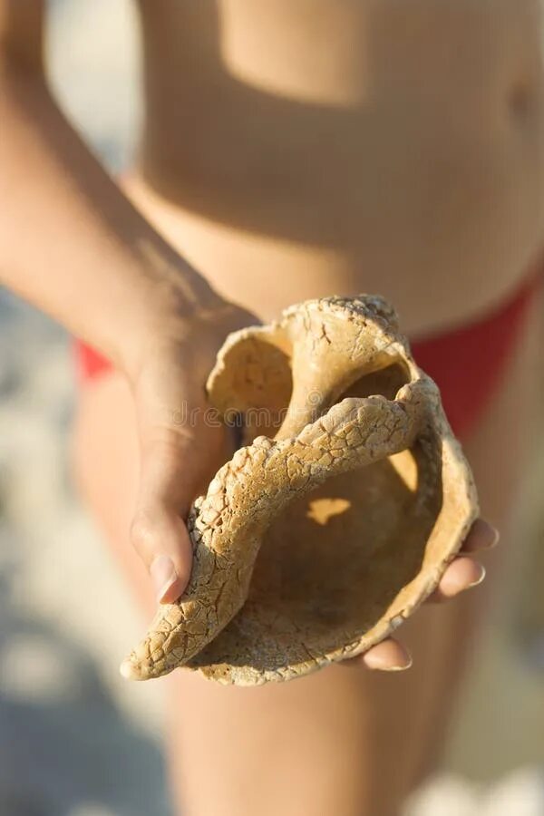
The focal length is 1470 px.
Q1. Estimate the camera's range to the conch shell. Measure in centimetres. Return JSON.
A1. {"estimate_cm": 57}

